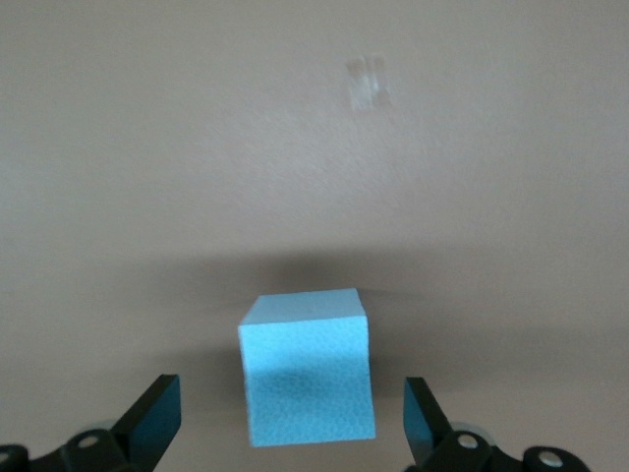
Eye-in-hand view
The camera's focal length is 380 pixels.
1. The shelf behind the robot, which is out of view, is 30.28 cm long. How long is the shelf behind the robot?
30.28 cm
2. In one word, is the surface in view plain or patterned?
Plain
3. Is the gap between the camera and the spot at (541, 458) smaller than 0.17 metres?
Yes
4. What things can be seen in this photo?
A blue block, two gripper fingers and a clear patch like tape
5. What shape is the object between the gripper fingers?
Roughly a cube or box
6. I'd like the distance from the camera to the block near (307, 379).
Approx. 0.164 metres
